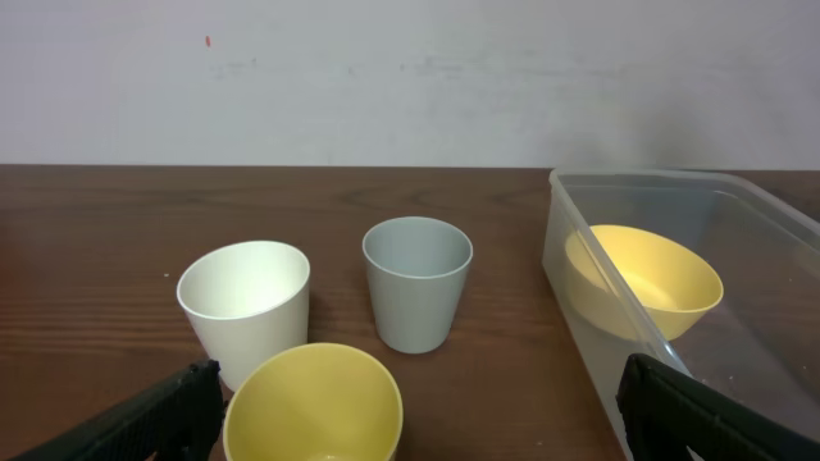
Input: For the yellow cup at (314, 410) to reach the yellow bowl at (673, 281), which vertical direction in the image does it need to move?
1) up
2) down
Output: 1) up
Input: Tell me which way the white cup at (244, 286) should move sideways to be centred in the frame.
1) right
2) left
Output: 1) right
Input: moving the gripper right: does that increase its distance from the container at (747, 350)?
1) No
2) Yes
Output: 1) No
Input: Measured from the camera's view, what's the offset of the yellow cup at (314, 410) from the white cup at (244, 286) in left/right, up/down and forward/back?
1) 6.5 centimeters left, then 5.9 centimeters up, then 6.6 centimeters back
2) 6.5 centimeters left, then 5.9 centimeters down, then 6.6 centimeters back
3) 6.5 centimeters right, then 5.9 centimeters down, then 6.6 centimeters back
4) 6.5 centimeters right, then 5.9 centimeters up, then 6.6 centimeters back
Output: 3) 6.5 centimeters right, then 5.9 centimeters down, then 6.6 centimeters back
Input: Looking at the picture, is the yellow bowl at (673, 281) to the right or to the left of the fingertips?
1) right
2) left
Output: 1) right
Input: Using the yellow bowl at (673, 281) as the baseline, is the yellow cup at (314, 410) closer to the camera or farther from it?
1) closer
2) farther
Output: 1) closer
